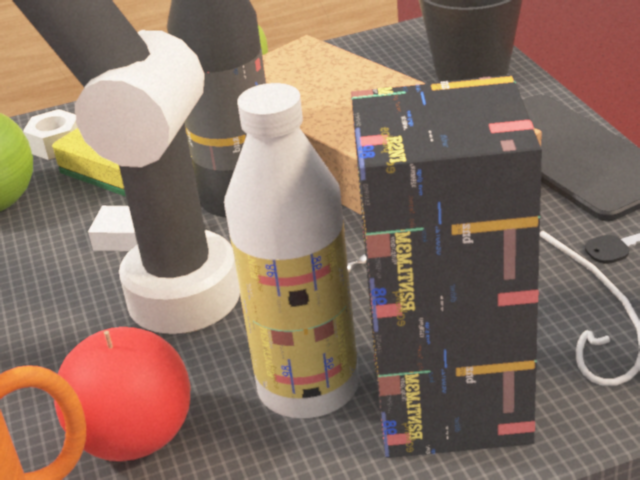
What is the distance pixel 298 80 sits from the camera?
0.84 meters

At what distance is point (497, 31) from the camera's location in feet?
2.84

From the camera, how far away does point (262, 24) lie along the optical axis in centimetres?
120.2

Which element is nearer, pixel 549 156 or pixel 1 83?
pixel 549 156

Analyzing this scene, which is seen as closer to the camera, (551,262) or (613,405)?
(613,405)

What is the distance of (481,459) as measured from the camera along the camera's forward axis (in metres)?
0.58

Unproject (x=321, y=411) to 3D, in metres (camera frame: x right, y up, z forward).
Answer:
(0.001, -0.095, 0.612)

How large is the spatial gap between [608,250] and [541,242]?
44 millimetres

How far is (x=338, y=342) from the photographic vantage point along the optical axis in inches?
23.32

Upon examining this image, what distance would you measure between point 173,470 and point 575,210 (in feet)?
1.08

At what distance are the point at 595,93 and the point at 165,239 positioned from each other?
5.740ft

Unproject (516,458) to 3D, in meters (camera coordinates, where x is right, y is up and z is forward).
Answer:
(0.103, -0.114, 0.574)

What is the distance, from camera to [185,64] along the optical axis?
621 millimetres

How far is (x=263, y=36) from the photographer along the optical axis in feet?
2.98

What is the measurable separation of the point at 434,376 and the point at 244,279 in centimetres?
11.0

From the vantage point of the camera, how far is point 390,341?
0.54 meters

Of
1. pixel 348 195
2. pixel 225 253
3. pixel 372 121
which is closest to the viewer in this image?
pixel 372 121
